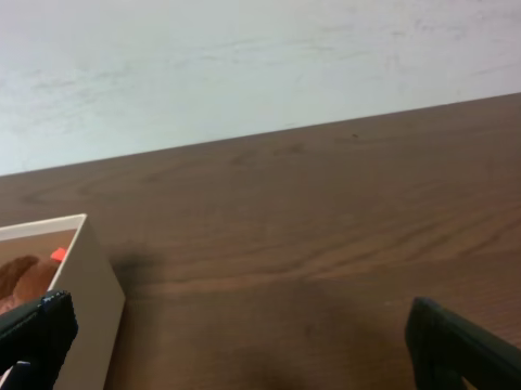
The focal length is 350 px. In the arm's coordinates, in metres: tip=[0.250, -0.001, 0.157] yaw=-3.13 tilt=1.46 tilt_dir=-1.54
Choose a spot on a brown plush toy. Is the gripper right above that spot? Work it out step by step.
Brown plush toy: pixel (20, 281)
Going straight down, the gripper lands: below the picture
Error right in the picture ~ -0.169 m
Error up in the picture ~ 0.114 m
Picture right, in the arm's axes = (cos(yaw), sin(yaw)) = (cos(-3.13), sin(-3.13)) = (-1.000, -0.012)
Picture up, in the arm's axes = (-sin(yaw), cos(yaw)) = (0.012, -1.000)
Move = error right * picture right + error up * picture up = -0.169 * (-1.000, -0.012) + 0.114 * (0.012, -1.000) = (0.170, -0.112) m
Target = tip + move = (0.250, -0.001) + (0.170, -0.112) = (0.420, -0.113) m
Length of the move = sqrt(0.170**2 + (-0.112)**2) = 0.204 m
Lined up (within 0.02 m)? 0.204 >= 0.02, so no
